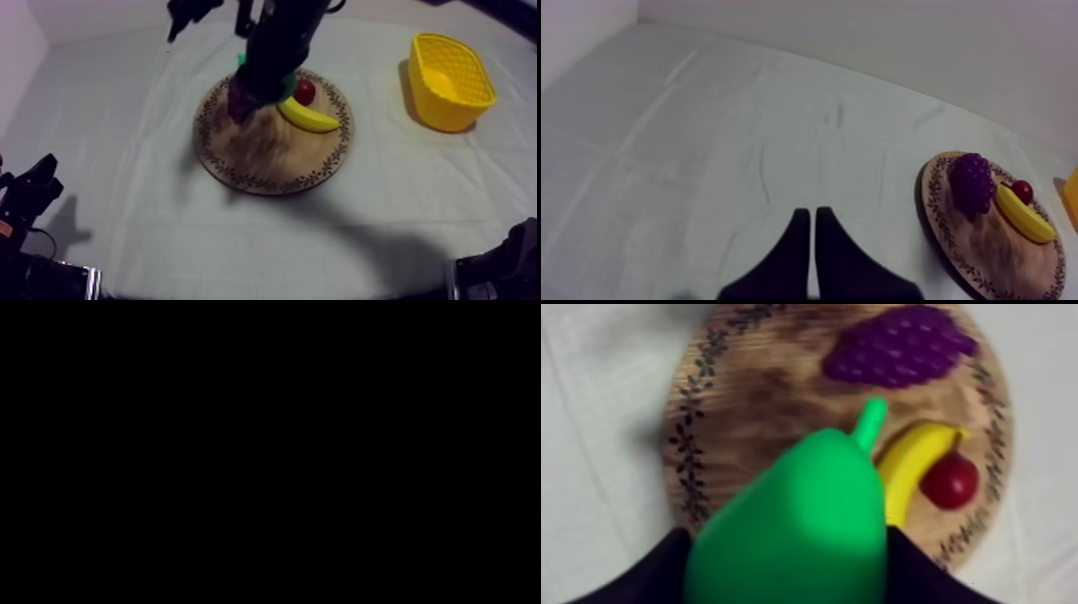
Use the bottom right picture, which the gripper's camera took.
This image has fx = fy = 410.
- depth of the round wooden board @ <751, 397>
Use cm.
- about 30.8 cm
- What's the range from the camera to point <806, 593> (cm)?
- about 9.9 cm
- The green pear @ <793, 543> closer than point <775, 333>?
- yes
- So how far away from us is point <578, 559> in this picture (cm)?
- about 29.7 cm
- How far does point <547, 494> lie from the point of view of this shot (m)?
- about 0.287 m
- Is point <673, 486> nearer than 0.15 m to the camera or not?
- no
